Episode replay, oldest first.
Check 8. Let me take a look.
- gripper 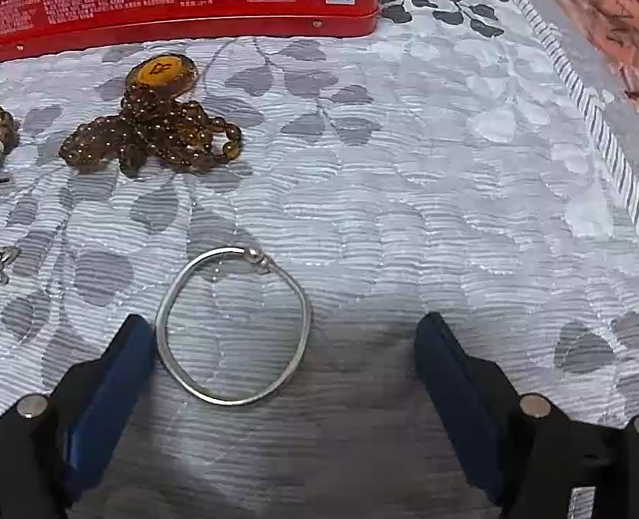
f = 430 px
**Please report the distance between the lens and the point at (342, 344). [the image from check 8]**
122 mm.

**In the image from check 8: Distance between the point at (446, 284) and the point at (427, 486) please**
63 mm.

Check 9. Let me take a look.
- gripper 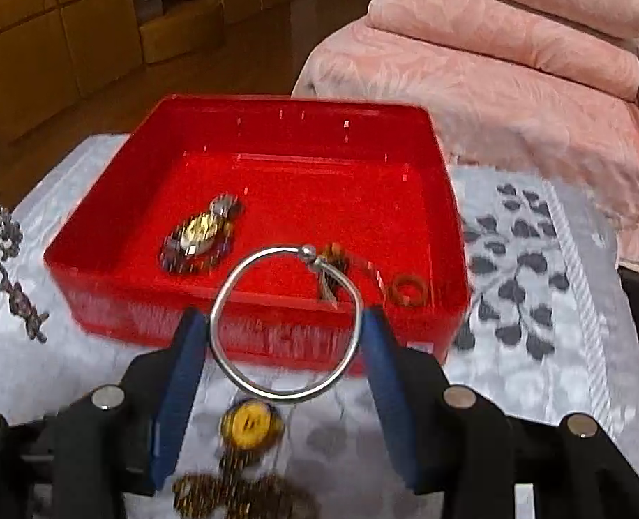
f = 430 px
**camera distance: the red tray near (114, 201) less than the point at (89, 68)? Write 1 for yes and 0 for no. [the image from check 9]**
1

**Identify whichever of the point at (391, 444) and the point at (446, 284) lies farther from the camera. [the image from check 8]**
The point at (446, 284).

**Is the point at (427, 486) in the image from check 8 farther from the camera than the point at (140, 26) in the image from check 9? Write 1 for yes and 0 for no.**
0

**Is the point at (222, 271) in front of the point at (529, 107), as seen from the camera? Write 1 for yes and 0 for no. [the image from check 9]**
1

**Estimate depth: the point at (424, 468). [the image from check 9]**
68 mm.

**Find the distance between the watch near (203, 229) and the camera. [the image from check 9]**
322 mm.

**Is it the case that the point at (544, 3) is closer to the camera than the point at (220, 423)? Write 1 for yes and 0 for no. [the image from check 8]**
0

